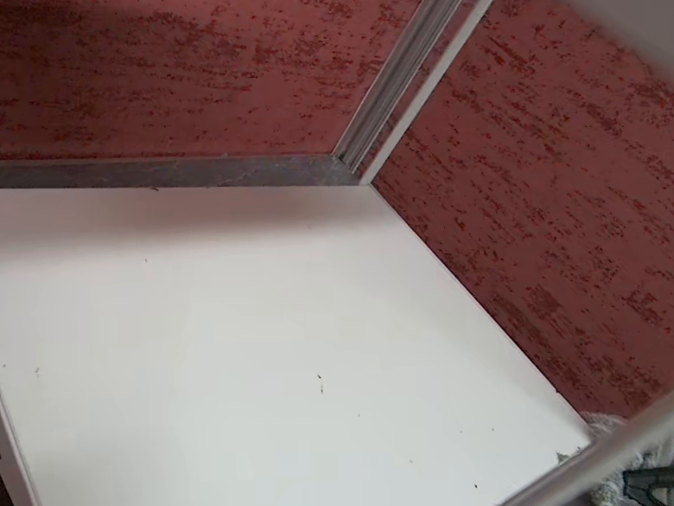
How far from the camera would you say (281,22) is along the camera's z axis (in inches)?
26.86

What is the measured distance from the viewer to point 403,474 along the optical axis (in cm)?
24.3

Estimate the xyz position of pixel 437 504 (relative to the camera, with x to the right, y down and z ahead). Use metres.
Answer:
(0.038, 0.095, 0.243)

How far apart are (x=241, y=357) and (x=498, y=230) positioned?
657 millimetres

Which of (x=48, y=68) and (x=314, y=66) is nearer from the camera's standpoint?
(x=48, y=68)

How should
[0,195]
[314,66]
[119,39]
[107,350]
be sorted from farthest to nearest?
[314,66] > [119,39] > [0,195] > [107,350]

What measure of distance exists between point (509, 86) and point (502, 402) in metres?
0.576

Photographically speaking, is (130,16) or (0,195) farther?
(130,16)

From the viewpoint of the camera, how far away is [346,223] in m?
0.373

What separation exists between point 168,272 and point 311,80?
0.586 m

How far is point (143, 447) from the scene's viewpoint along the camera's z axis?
0.596 ft

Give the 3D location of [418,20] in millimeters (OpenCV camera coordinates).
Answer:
(94, -285, 850)

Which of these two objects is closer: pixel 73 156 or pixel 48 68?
pixel 48 68

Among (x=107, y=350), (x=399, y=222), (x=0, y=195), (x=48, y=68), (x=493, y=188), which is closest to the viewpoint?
(x=107, y=350)

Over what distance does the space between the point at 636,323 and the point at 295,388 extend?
0.624 meters

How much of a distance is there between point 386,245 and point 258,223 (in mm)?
95

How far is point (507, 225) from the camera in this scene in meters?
0.838

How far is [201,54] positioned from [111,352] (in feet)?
1.615

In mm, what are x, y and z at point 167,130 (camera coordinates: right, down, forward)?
(-201, -134, 667)

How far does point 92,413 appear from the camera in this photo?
0.179m

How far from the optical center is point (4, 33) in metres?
0.456

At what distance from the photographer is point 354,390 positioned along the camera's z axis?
0.263 metres

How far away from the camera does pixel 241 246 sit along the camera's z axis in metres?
0.293
